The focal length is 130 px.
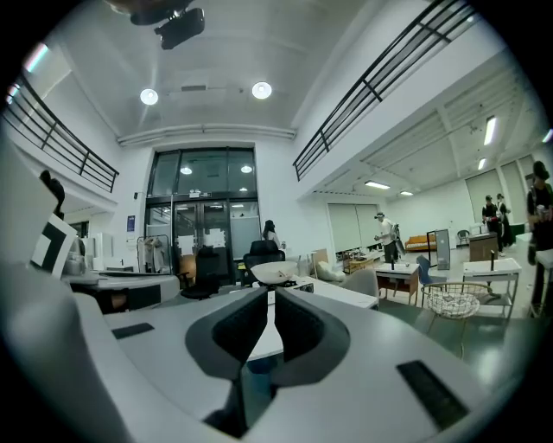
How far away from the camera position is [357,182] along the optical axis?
10.829 feet

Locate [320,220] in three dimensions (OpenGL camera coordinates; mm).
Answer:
(1502, 104, -3951)

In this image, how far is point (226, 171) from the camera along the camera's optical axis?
3817 millimetres

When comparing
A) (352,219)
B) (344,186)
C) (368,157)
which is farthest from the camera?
(352,219)

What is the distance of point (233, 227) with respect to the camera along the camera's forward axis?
359.5 cm

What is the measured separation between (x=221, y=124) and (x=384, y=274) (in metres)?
5.162

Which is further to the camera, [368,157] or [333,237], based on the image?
[333,237]

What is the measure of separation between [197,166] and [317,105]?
3910mm

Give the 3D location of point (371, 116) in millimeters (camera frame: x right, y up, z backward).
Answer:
(1441, 1576, -1323)

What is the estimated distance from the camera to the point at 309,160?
3286 millimetres

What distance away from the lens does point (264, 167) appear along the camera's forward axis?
3.802 m

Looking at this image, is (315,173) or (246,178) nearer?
(315,173)

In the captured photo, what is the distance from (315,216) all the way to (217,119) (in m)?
4.263

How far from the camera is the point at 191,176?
3.517 m

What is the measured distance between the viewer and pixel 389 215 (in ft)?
15.832

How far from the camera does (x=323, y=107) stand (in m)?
2.443

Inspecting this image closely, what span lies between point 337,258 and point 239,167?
171.11 inches
